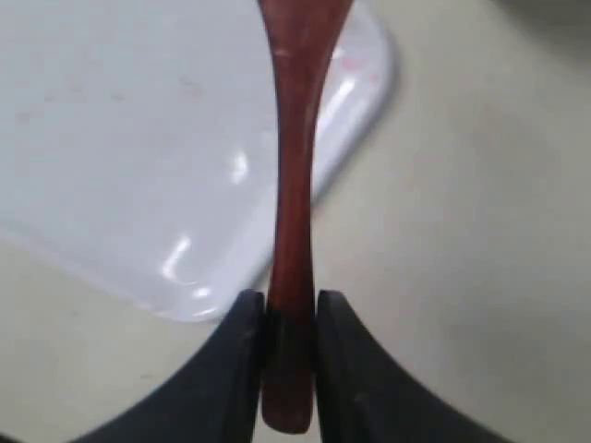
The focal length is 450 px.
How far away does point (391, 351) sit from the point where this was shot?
About 285 mm from the camera.

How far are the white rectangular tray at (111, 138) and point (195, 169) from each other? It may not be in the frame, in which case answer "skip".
Best guess: 41 mm.

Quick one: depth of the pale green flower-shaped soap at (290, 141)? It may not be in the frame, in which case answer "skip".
skip

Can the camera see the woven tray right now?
no

